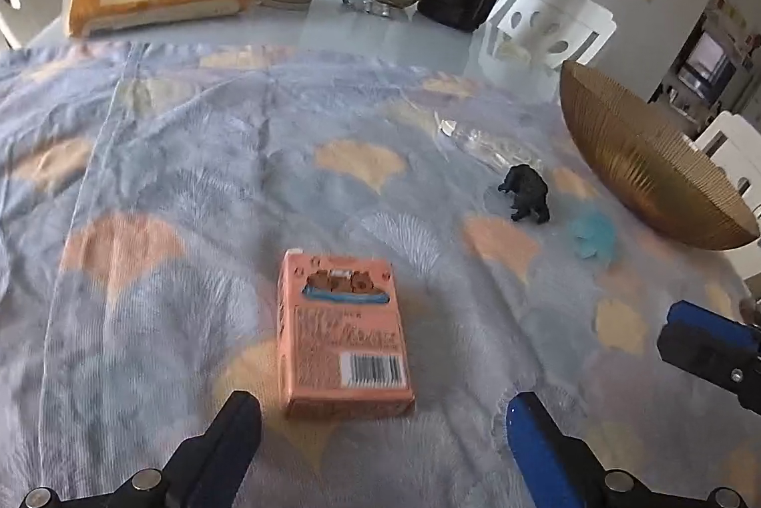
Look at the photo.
the pink box est. width (mm):
41
the cloth depth value (mm):
129
